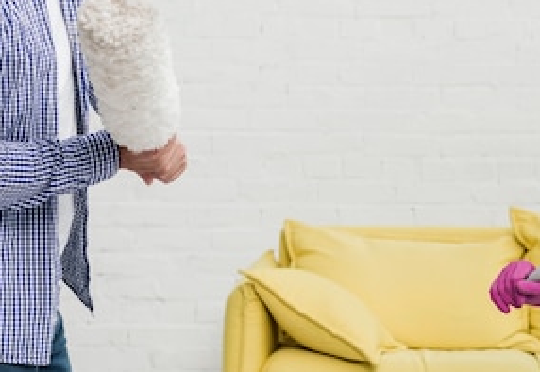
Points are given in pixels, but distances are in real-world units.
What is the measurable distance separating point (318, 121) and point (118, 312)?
925mm

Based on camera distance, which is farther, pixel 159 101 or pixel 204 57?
pixel 204 57

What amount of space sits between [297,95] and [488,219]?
0.77 metres

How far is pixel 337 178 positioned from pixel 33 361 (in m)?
2.91

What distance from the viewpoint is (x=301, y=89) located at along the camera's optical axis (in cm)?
474

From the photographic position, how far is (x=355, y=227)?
4.37m

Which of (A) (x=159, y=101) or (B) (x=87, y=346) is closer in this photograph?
(A) (x=159, y=101)

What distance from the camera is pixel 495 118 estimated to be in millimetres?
4684

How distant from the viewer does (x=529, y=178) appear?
185 inches

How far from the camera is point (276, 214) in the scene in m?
4.78

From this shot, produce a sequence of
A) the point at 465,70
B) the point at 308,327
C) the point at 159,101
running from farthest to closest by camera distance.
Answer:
the point at 465,70 > the point at 308,327 > the point at 159,101

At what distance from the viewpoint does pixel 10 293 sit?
6.22ft

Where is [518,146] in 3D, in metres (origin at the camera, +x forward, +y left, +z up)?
(4.69, -0.83, 0.13)

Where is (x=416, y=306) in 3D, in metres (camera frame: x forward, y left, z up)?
(4.01, -0.41, -0.34)

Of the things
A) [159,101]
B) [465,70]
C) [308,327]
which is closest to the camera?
[159,101]

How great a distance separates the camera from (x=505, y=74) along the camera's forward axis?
4674mm

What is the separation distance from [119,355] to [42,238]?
116 inches

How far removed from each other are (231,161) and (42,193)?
9.52 ft

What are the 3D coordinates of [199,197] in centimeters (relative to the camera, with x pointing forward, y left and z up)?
(478, 24, -4)

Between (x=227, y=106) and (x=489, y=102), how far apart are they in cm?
88

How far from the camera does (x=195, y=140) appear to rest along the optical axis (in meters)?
4.77

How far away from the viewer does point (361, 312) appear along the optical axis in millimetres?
3773

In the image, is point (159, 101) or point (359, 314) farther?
point (359, 314)
